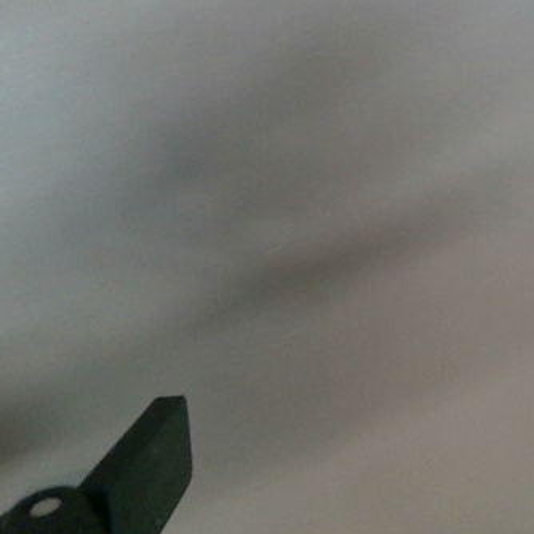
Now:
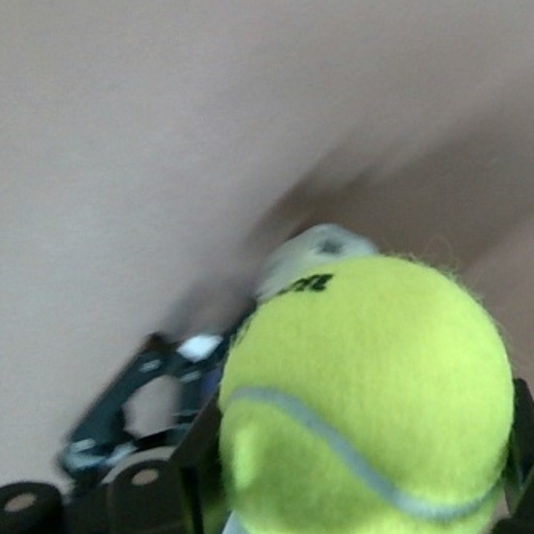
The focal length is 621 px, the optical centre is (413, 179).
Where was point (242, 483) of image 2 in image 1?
moved
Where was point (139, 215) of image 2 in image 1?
out of view
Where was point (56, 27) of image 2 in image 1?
out of view
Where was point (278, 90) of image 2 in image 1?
out of view
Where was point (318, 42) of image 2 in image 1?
out of view
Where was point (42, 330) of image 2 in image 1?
out of view
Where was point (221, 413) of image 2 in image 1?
on the gripper
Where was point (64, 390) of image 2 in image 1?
out of view
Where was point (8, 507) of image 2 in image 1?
on the gripper
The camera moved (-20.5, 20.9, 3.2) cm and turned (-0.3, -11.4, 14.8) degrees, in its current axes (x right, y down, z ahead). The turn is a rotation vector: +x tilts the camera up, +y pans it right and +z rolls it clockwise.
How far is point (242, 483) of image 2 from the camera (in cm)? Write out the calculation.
In image 1: it moved, so can't triangulate
Depth by eye ≈ 12.1 cm
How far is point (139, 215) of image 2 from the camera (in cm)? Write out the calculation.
In image 1: out of view, so can't triangulate
Depth by eye ≈ 39.0 cm
